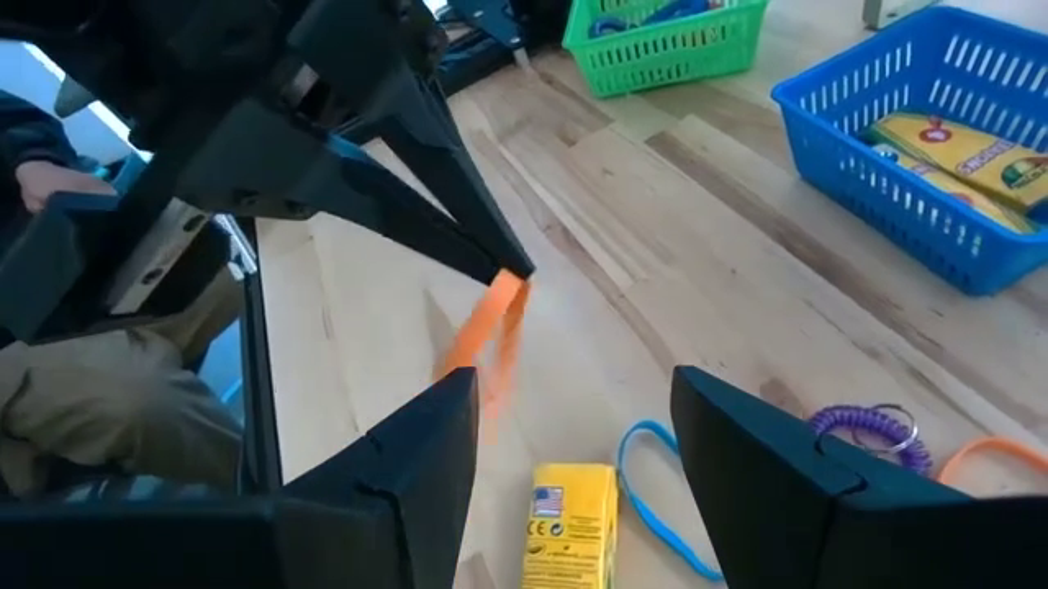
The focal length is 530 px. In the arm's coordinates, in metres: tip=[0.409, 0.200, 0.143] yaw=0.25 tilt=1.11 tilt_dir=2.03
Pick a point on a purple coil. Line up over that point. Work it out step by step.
Purple coil: pixel (853, 418)
Where the gripper would land: (698, 561)
Error right in the picture ≈ 0.074 m
Error up in the picture ≈ 0.049 m
Picture right, in the arm's axes = (cos(yaw), sin(yaw)) = (cos(0.25), sin(0.25)) = (0.969, 0.247)
Picture up, in the arm's axes = (-sin(yaw), cos(yaw)) = (-0.247, 0.969)
Move = error right × picture right + error up × picture up = 0.074 × (0.969, 0.247) + 0.049 × (-0.247, 0.969) = (0.060, 0.066) m
Goal = tip + move = (0.409, 0.200) + (0.060, 0.066) = (0.469, 0.266) m
Length of the move = √(0.060² + 0.066²) = 0.089 m
Lined up already (within 0.02 m)? 0.089 ≥ 0.02, so no
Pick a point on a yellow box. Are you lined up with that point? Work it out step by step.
Yellow box: pixel (569, 553)
Where the gripper would land: (698, 561)
Error right in the picture ≈ -0.051 m
Error up in the picture ≈ 0.004 m
Picture right, in the arm's axes = (cos(yaw), sin(yaw)) = (cos(0.25), sin(0.25)) = (0.969, 0.247)
Picture up, in the arm's axes = (-sin(yaw), cos(yaw)) = (-0.247, 0.969)
Move = error right × picture right + error up × picture up = -0.051 × (0.969, 0.247) + 0.004 × (-0.247, 0.969) = (-0.050, -0.009) m
Goal = tip + move = (0.409, 0.200) + (-0.050, -0.009) = (0.359, 0.191) m
Length of the move = √((-0.050)² + (-0.009)²) = 0.051 m
Lined up (within 0.02 m)? 0.051 ≥ 0.02, so no
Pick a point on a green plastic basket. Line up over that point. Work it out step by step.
Green plastic basket: pixel (700, 46)
Where the gripper would land: (698, 561)
Error right in the picture ≈ 0.072 m
Error up in the picture ≈ 0.345 m
Picture right, in the arm's axes = (cos(yaw), sin(yaw)) = (cos(0.25), sin(0.25)) = (0.969, 0.247)
Picture up, in the arm's axes = (-sin(yaw), cos(yaw)) = (-0.247, 0.969)
Move = error right × picture right + error up × picture up = 0.072 × (0.969, 0.247) + 0.345 × (-0.247, 0.969) = (-0.015, 0.352) m
Goal = tip + move = (0.409, 0.200) + (-0.015, 0.352) = (0.394, 0.552) m
Length of the move = √((-0.015)² + 0.352²) = 0.352 m
Lined up already (within 0.02 m)? 0.352 ≥ 0.02, so no
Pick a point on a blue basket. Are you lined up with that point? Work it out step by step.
Blue basket: pixel (955, 66)
Where the gripper would land: (698, 561)
Error right in the picture ≈ 0.193 m
Error up in the picture ≈ 0.238 m
Picture right, in the arm's axes = (cos(yaw), sin(yaw)) = (cos(0.25), sin(0.25)) = (0.969, 0.247)
Picture up, in the arm's axes = (-sin(yaw), cos(yaw)) = (-0.247, 0.969)
Move = error right × picture right + error up × picture up = 0.193 × (0.969, 0.247) + 0.238 × (-0.247, 0.969) = (0.128, 0.278) m
Goal = tip + move = (0.409, 0.200) + (0.128, 0.278) = (0.537, 0.478) m
Length of the move = √(0.128² + 0.278²) = 0.306 m
Lined up (within 0.02 m)? 0.306 ≥ 0.02, so no
